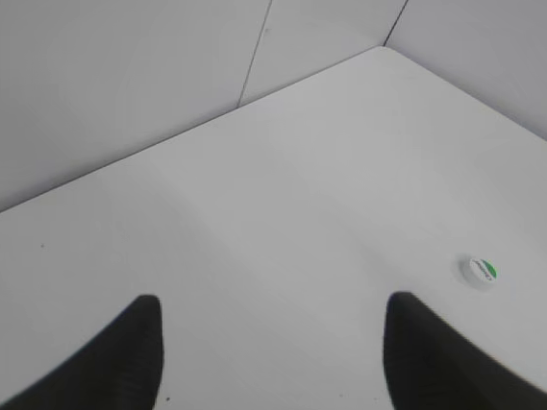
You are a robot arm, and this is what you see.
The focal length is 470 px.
The spot at pixel x=59, y=325 and the spot at pixel x=105, y=194 differ in depth, and the closer of them is the spot at pixel x=59, y=325.
Relative to the camera, the spot at pixel x=515, y=145 sits at a depth of 0.70 m.
Comparing the spot at pixel x=419, y=274 with the spot at pixel x=424, y=365, the nearer to the camera is the spot at pixel x=424, y=365.
The spot at pixel x=350, y=101 is at a depth of 0.65 m.
Taking depth into account, the spot at pixel x=424, y=365 and the spot at pixel x=105, y=194 are 0.35 m apart.
Relative to the camera, the spot at pixel x=405, y=43 sits at a depth of 0.83 m.
A straight line from the spot at pixel x=405, y=43 to the spot at pixel x=350, y=101 would be 0.26 m long.
